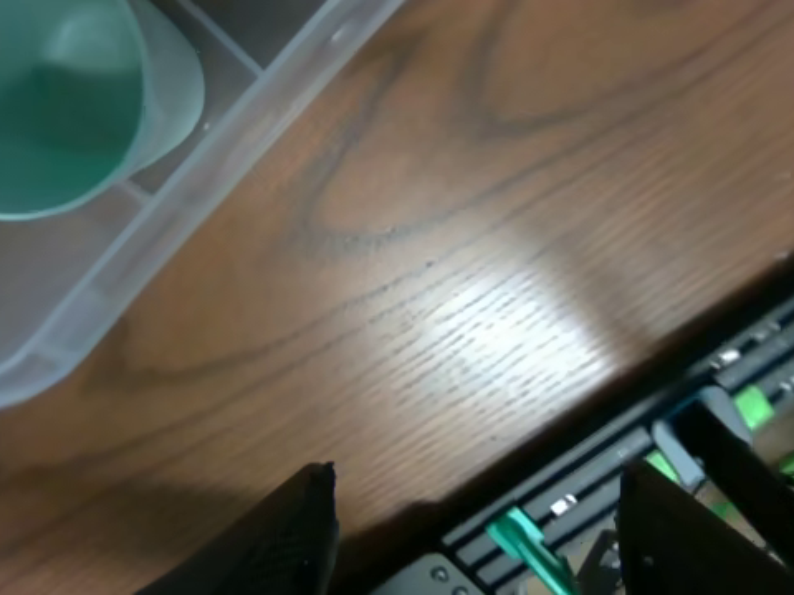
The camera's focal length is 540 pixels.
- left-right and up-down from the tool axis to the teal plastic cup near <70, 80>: 156 millimetres to the left, 57 millimetres up
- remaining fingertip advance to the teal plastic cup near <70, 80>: 156 millimetres
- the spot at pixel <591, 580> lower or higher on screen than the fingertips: lower
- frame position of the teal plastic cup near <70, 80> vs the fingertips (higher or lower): higher
